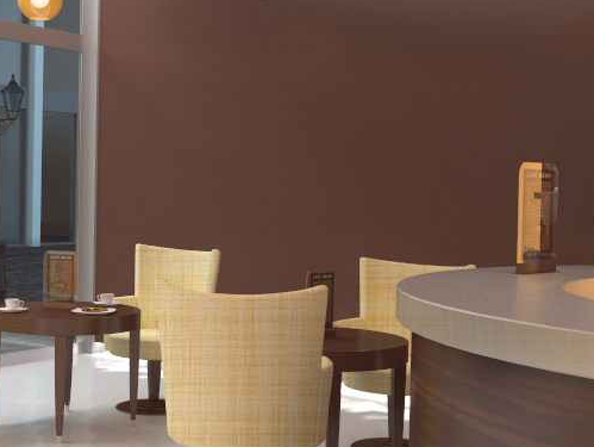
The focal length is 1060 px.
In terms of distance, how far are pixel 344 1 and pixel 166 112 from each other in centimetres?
178

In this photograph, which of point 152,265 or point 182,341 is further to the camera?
point 152,265

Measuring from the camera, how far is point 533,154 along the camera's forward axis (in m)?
6.42

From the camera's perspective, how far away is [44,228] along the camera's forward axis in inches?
327

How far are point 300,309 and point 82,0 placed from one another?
207 inches

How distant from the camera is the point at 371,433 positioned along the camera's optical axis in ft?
20.3

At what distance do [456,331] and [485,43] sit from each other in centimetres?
426

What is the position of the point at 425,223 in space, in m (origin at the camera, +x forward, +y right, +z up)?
(6.98, 0.84, 0.00)

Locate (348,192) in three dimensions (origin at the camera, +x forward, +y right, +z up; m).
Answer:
(7.37, 0.35, 0.22)

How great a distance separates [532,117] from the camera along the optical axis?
6431 mm

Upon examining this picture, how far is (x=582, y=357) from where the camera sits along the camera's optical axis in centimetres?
234

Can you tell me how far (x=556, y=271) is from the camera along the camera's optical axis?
13.6 ft

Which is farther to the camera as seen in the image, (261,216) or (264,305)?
(261,216)

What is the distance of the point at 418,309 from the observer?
116 inches

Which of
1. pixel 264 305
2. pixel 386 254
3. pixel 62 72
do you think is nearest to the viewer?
pixel 264 305

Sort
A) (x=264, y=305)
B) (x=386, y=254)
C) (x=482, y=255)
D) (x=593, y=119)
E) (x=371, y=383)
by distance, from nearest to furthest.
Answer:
(x=264, y=305), (x=371, y=383), (x=593, y=119), (x=482, y=255), (x=386, y=254)

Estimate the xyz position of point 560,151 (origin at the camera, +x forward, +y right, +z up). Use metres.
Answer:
(6.29, 1.53, 0.42)

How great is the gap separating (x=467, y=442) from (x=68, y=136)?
6.32 m

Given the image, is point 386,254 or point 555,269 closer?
point 555,269

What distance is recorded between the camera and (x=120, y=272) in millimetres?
8565

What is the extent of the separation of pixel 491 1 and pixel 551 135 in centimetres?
95

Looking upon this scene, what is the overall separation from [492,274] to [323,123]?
373cm

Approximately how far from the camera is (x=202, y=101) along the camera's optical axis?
8.09 meters
